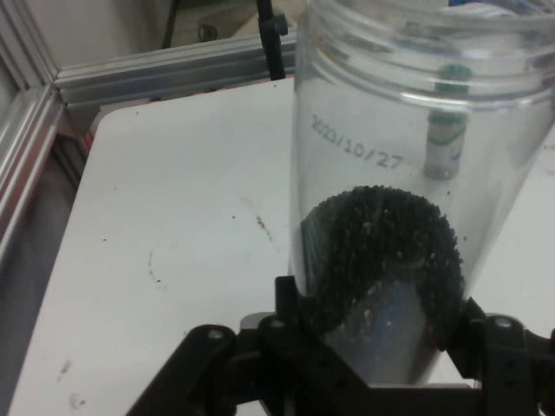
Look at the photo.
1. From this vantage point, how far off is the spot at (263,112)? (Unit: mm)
About 672mm
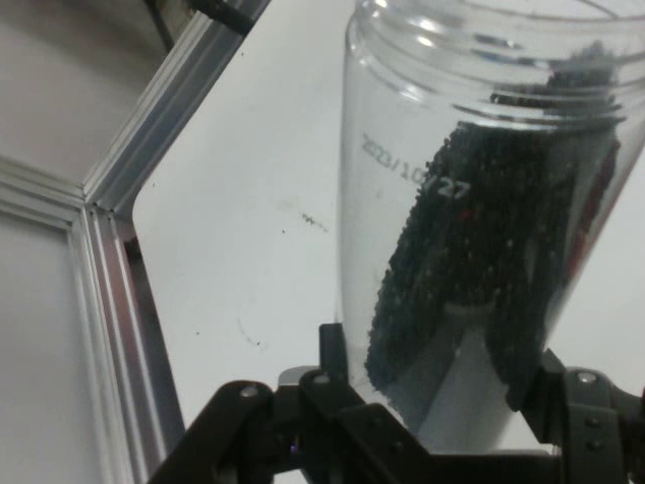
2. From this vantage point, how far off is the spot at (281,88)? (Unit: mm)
About 614mm
